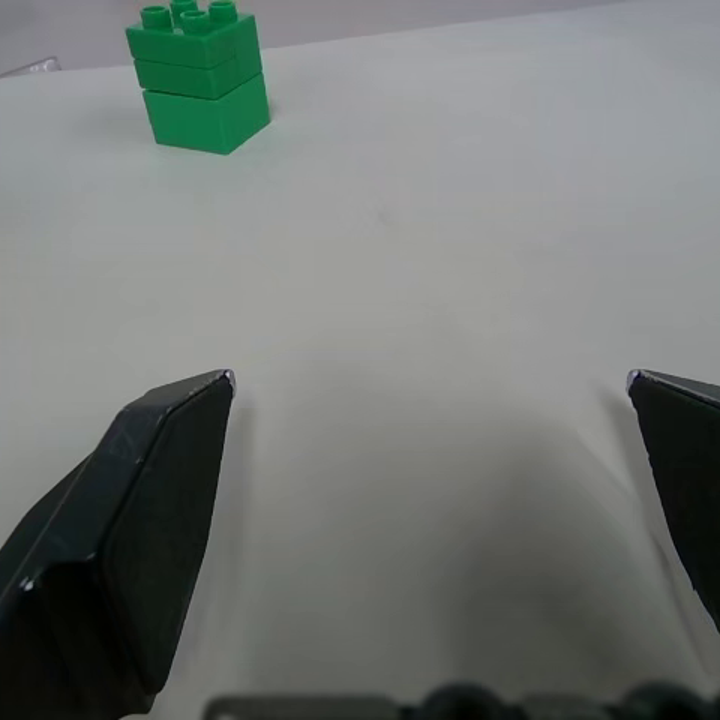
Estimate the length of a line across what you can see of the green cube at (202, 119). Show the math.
Physical size ~ 4.2 cm
Endpoints: (152, 127), (268, 110)
Size in pixels = sqrt((268 - 152)**2 + (127 - 110)**2) = 117 px
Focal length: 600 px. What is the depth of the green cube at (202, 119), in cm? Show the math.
Distance from the camera = focal length * physical size / size in pixels = 600 * 4.2 / 117 = 21.5 cm
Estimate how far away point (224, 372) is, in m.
0.100
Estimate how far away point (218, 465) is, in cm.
9.7
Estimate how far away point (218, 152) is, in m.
0.209
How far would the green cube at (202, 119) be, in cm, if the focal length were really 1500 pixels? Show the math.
Distance from the camera = focal length * physical size / size in pixels = 1500 * 4.2 / 117 = 53.8 cm
